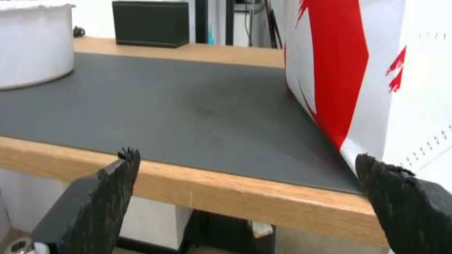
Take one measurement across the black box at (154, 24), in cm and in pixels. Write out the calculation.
True size ≈ 22.4 cm
Endpoints: (114, 23), (188, 25)
Size in the image = √((188 − 114)² + (25 − 23)²) = 74 px
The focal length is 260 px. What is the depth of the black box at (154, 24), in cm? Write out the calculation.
Depth = focal length × true size / size in the image = 260 × 22.4 / 74 = 78.7 cm
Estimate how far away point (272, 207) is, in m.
0.204
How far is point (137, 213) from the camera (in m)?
1.244
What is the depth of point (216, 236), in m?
1.323
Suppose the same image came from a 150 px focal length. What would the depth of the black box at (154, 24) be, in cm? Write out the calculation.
Depth = focal length × true size / size in the image = 150 × 22.4 / 74 = 45.4 cm
